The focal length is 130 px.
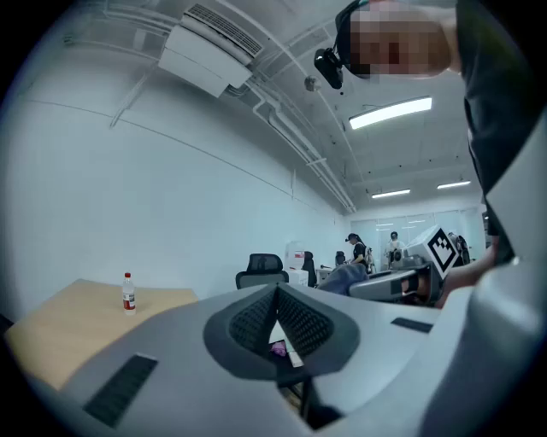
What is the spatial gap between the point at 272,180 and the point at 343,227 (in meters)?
4.060

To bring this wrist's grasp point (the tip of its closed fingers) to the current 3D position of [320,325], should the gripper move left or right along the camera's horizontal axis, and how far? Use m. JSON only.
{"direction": "right", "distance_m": 0.020}

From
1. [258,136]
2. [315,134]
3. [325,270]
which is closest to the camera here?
[258,136]

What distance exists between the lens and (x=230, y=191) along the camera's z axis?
148.0cm

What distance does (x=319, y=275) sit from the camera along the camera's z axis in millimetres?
2714

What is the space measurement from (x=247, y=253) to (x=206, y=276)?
0.561 m

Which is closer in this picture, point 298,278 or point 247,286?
point 247,286

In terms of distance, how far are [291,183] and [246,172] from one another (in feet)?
3.484

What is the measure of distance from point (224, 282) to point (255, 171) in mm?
1504

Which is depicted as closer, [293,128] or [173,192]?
[173,192]

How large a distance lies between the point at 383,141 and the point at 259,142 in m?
3.055

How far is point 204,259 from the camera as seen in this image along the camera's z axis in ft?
3.854

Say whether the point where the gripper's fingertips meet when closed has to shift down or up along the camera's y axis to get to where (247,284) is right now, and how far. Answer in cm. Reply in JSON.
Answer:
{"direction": "down", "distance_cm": 51.4}

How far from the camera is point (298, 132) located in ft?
5.381

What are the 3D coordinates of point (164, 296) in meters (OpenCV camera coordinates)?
(-0.803, 0.580, 0.699)

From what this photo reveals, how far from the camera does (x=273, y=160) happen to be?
83.64 inches

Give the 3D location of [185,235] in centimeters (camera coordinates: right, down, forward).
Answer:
(-81.7, 15.6, 107.3)

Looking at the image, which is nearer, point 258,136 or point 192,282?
point 192,282

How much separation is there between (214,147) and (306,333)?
1.738 m

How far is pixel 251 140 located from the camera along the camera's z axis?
1796 mm

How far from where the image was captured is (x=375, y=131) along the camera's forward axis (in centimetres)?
215.2

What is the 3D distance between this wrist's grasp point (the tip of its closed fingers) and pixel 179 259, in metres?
1.274

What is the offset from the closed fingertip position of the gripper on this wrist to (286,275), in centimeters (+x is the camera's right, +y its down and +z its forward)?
(13.4, 53.2, 114.9)

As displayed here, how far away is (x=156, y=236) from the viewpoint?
87.9 cm

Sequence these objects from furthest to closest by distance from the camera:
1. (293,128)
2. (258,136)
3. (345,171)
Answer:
(345,171), (258,136), (293,128)

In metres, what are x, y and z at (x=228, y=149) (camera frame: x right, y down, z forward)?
(-0.568, -0.886, 1.492)

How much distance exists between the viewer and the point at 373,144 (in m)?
2.537
